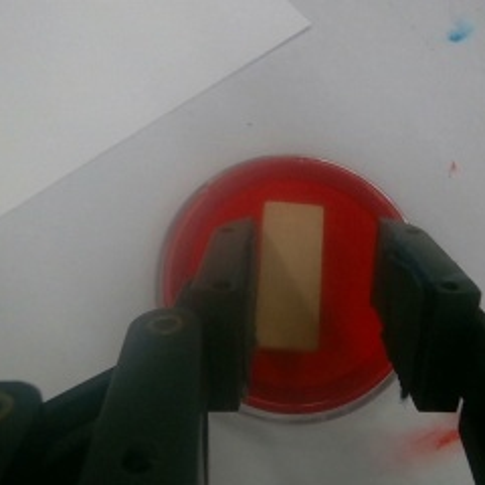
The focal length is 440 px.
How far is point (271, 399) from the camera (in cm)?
12.0
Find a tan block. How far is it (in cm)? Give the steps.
Location: (292, 273)
Endpoints: (286, 351), (293, 203)
Size in pixels = √((293 − 286)² + (351 − 203)²) = 148 px
Physical size ≈ 3.1 cm
Distance from the camera = focal length × physical size ÷ size in pixels = 440 × 3.1 ÷ 148 = 9.2 cm
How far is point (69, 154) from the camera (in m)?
0.148
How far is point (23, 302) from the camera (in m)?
0.134
